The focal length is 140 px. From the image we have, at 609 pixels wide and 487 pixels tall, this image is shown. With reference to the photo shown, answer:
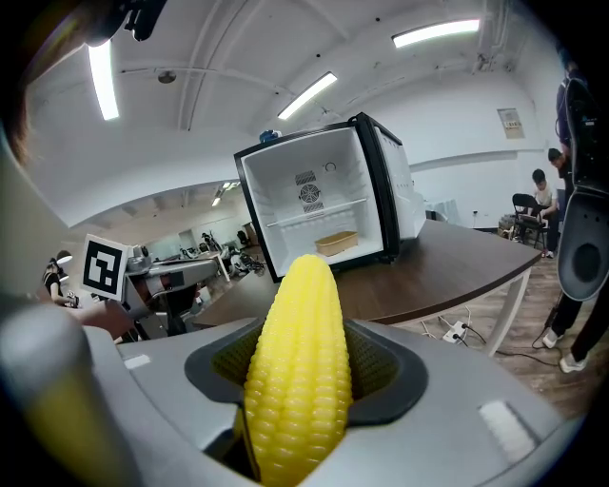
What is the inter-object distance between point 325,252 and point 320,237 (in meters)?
0.16

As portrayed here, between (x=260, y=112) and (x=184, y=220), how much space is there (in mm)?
4104

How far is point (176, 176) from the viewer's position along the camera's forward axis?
179.2 centimetres

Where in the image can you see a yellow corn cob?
(297, 372)

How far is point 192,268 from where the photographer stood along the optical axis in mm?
172

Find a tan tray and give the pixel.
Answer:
(336, 242)

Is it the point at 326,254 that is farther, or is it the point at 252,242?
the point at 252,242

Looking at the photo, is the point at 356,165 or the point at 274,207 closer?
the point at 356,165

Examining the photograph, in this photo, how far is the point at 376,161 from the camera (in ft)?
1.23

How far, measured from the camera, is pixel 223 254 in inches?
144.96

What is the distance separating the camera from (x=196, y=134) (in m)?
1.91

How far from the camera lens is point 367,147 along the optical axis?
378 mm

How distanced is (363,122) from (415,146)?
121.25 inches

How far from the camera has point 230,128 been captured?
7.653 feet

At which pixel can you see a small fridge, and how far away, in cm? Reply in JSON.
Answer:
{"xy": [319, 205], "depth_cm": 65.0}

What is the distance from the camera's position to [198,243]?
4321 mm

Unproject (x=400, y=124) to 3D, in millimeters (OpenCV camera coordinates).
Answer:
(1950, -2432, 2097)

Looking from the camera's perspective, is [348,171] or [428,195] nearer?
[348,171]

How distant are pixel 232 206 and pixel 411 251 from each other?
5.89 m

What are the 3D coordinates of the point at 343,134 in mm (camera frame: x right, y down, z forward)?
(135, -370, 412)
